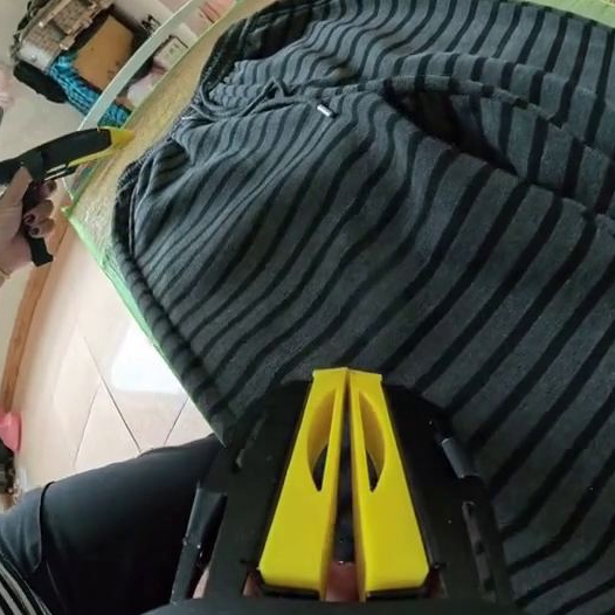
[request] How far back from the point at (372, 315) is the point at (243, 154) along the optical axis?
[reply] 114 millimetres
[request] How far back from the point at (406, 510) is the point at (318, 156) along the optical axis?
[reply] 181 millimetres
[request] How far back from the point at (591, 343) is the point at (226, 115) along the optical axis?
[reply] 222 millimetres
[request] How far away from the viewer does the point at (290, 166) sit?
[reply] 260 millimetres
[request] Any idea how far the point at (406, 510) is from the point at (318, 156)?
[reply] 242 millimetres
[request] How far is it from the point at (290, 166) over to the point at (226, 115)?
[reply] 172 millimetres
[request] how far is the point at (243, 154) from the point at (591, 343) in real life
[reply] 325 millimetres
